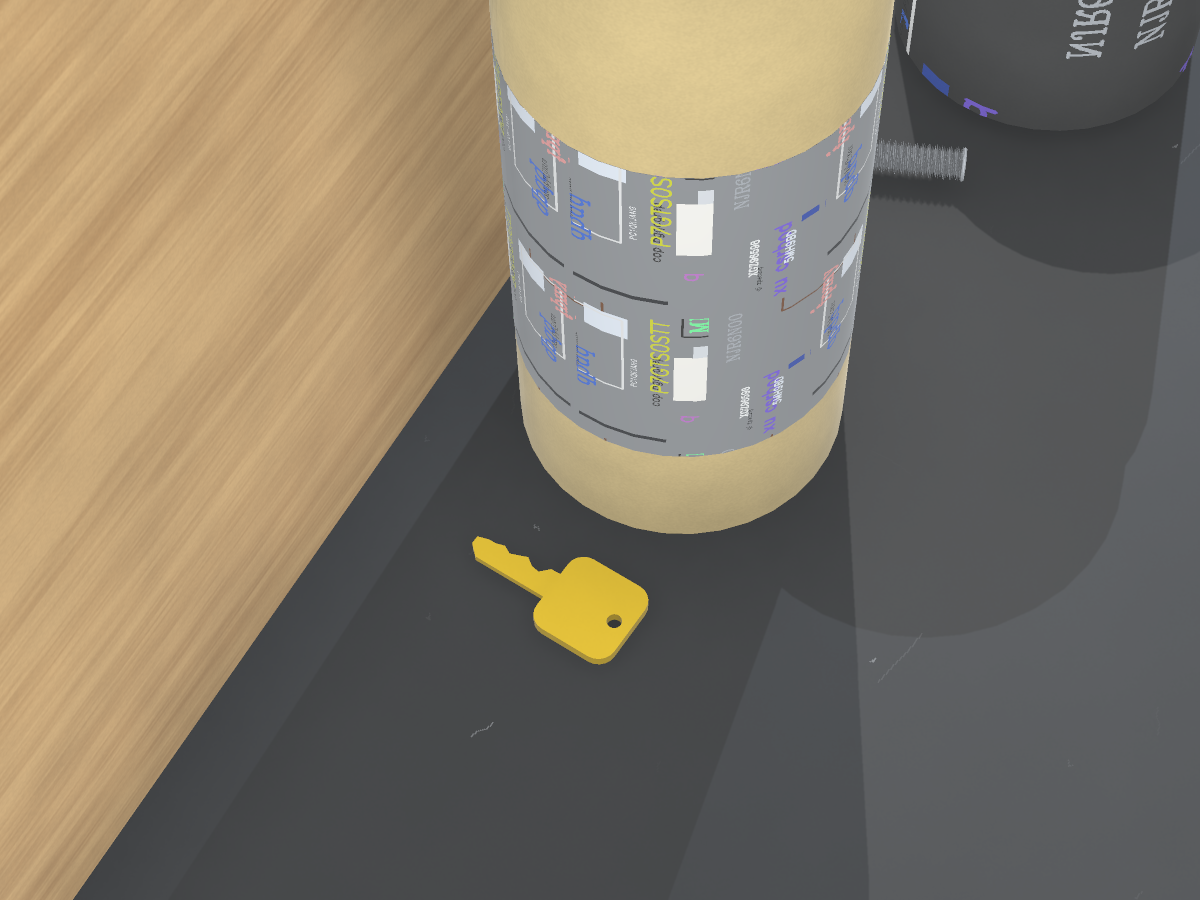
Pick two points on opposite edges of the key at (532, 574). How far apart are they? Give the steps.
Physical size ≈ 4.9 cm
Opposite edges: (474, 540), (630, 633)
Apparent size = √((630 − 474)² + (633 − 540)²) = 182 px
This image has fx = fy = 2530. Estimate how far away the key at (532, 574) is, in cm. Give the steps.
Depth = focal length × physical size / apparent size = 2530 × 4.9 / 182 = 68.1 cm
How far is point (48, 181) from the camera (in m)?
0.462
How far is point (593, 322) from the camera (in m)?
0.593
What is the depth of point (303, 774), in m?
0.634
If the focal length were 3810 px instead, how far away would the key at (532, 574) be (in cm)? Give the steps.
Depth = focal length × physical size / apparent size = 3810 × 4.9 / 182 = 102.6 cm
